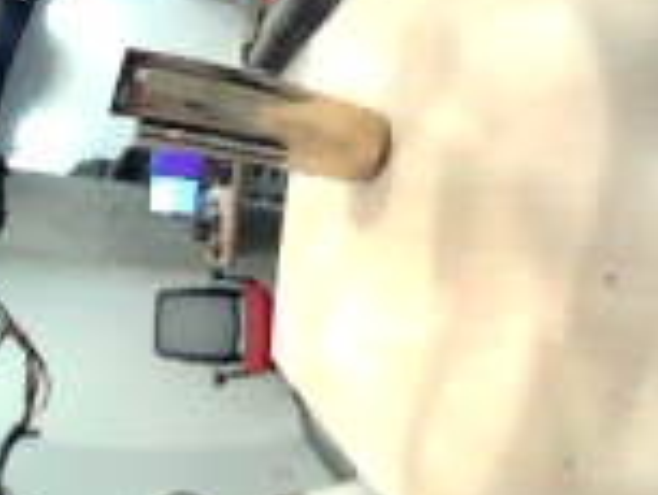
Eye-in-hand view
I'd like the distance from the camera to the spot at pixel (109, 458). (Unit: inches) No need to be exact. About 59 inches from the camera.
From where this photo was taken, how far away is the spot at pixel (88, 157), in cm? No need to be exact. Around 317 centimetres.
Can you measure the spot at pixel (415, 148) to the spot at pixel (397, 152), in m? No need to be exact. Roughly 0.03 metres in a straight line.
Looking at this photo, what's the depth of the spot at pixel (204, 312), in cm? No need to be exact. Maybe 191 centimetres.
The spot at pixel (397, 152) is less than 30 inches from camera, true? yes
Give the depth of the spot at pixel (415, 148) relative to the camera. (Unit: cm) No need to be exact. Somewhere near 33 centimetres.
